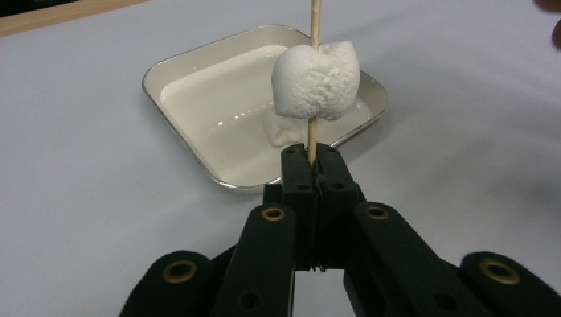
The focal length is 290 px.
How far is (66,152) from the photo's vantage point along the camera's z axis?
0.20 m

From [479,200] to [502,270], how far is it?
0.15 m

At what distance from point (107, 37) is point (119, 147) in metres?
0.16

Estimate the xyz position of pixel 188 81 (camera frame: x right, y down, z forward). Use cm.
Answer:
(-8.0, -6.8, 24.9)

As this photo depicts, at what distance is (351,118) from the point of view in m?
0.23

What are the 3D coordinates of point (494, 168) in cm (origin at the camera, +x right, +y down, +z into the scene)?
(15.1, 0.7, 20.2)

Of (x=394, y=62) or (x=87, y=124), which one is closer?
(x=87, y=124)

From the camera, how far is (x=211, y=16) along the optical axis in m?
0.32

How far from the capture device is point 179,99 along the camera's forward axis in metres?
0.23

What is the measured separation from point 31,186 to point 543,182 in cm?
34.1

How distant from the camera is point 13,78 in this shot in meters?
0.25

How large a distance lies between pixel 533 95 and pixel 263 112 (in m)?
0.24

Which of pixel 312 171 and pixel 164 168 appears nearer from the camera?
pixel 312 171

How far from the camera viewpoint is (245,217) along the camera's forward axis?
0.17 meters

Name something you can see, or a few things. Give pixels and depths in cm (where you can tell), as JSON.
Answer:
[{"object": "white marshmallow", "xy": [316, 81], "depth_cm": 9.9}, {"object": "shallow square cream dish", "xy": [199, 70], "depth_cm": 25.6}, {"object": "thin wooden skewer", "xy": [315, 20]}]

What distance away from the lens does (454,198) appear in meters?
0.19

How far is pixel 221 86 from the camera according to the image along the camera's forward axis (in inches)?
9.70

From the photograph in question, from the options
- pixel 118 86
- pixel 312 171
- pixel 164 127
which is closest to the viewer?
pixel 312 171
